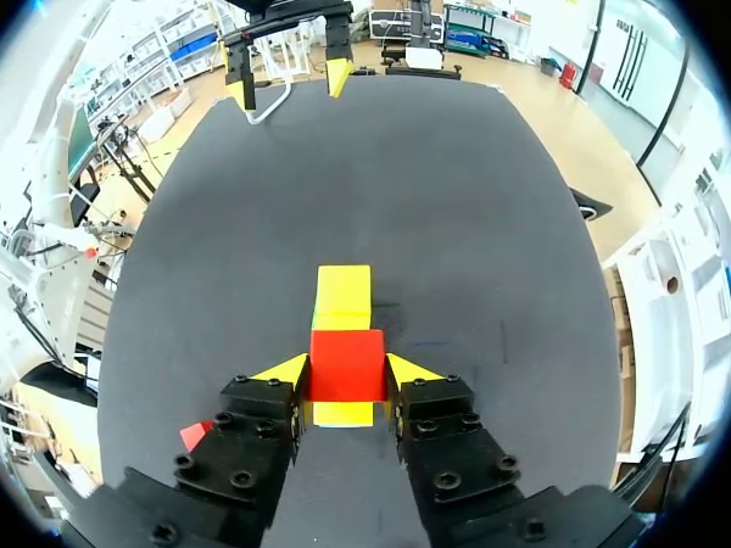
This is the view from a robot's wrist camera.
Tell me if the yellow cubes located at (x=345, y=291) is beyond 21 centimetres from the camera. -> no
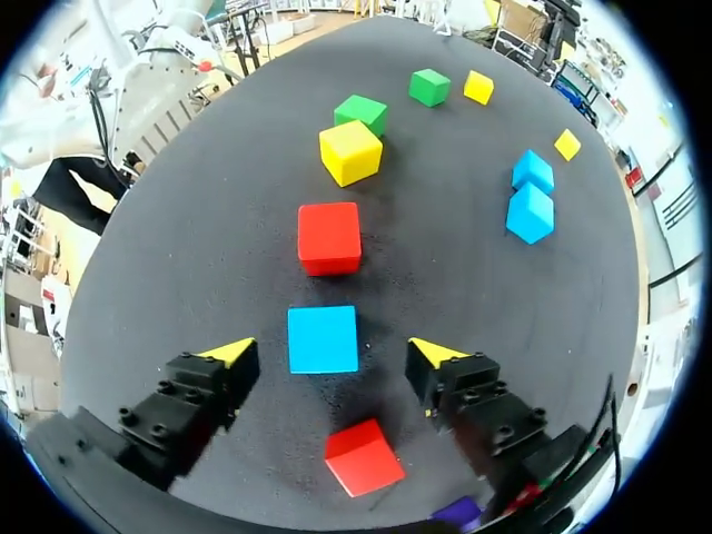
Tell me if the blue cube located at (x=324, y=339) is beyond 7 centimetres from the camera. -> yes
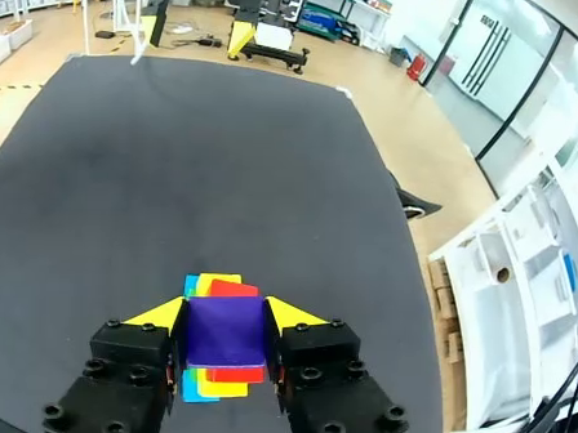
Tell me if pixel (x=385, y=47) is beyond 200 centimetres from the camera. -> yes
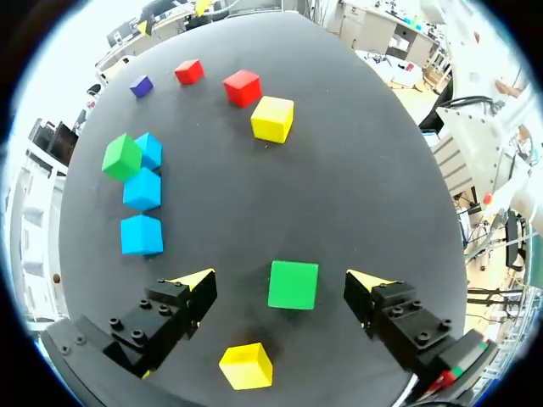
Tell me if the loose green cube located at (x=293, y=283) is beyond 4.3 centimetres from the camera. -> yes
